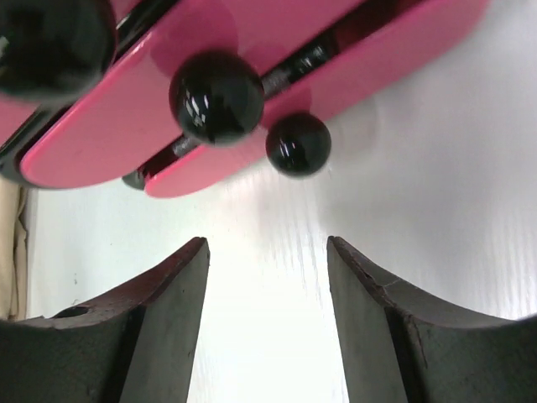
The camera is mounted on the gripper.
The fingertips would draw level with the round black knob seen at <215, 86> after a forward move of 1.1 centimeters.
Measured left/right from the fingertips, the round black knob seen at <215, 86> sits 1.4 centimeters left.
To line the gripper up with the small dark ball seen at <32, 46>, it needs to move 4.0 centimeters left.
